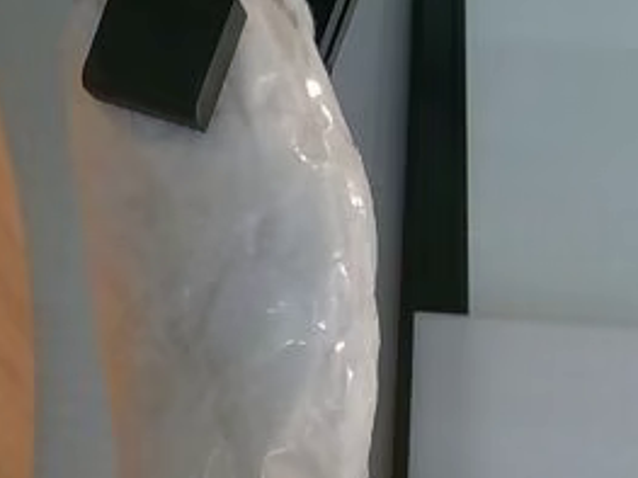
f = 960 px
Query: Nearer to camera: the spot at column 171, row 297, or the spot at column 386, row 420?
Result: The spot at column 171, row 297 is in front.
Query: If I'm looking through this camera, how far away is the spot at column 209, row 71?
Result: That's 13.4 centimeters.
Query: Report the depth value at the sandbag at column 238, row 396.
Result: I'd say 13.6 centimeters.
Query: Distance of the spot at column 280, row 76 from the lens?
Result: I'd estimate 14.4 centimeters.
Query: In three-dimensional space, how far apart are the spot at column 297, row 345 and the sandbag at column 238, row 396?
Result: The distance is about 1.1 centimeters.
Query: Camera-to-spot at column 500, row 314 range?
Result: Its depth is about 78.9 centimeters.
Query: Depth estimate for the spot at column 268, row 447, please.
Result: I'd say 13.6 centimeters.
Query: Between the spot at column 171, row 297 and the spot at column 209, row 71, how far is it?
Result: roughly 3.2 centimeters
